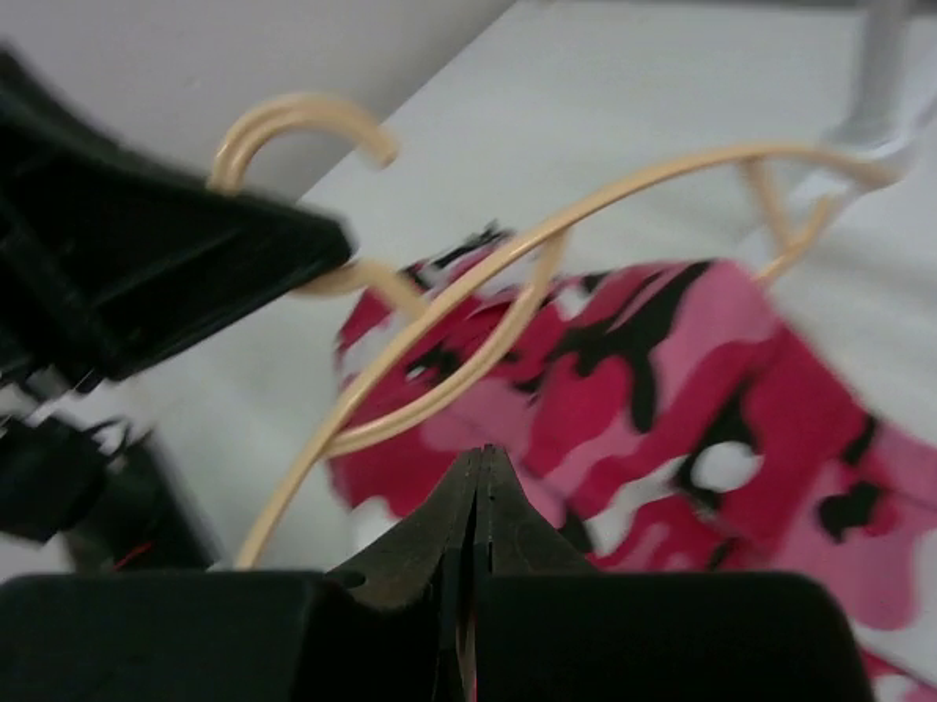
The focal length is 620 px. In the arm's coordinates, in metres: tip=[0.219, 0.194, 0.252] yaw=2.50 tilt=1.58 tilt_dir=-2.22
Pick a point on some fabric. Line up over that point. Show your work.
Fabric: pixel (755, 409)
Spot straight below the gripper: (661, 694)
Error right in the picture: about 0.079 m
Error up in the picture: about 0.113 m
Picture right, in the arm's axes = (cos(yaw), sin(yaw)) = (cos(2.50), sin(2.50)) = (-0.801, 0.598)
Picture up, in the arm's axes = (-sin(yaw), cos(yaw)) = (-0.598, -0.801)
Move = error right * picture right + error up * picture up = 0.079 * (-0.801, 0.598) + 0.113 * (-0.598, -0.801) = (-0.131, -0.043) m
Goal = tip + move = (0.219, 0.194) + (-0.131, -0.043) = (0.088, 0.151) m
Length of the move = sqrt((-0.131)^2 + (-0.043)^2) = 0.138 m
Lined up to begin with (within 0.02 m)? 0.138 >= 0.02, so no
